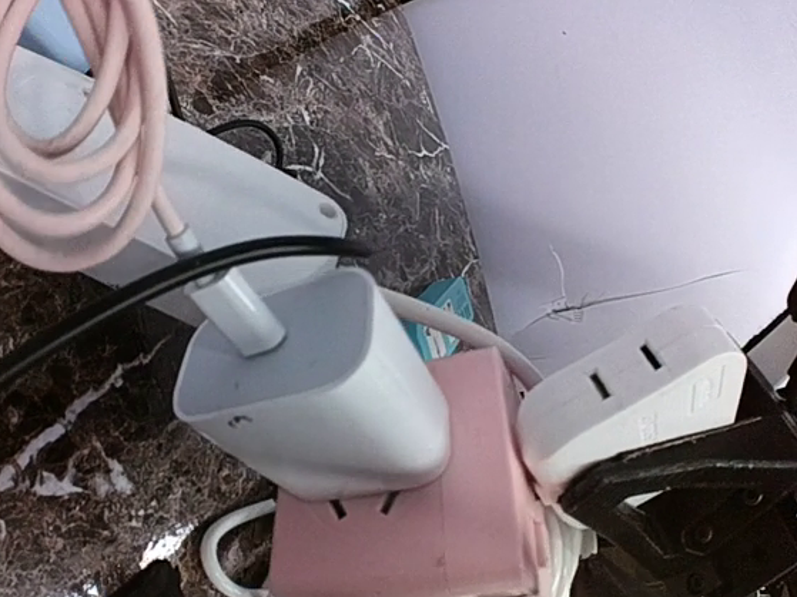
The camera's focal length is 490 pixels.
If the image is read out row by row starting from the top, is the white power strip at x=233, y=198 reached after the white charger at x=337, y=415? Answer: no
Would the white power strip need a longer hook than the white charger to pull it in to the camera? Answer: yes
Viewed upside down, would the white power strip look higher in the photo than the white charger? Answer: no
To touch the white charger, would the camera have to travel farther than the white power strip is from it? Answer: no
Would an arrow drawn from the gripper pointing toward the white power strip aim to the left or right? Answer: left
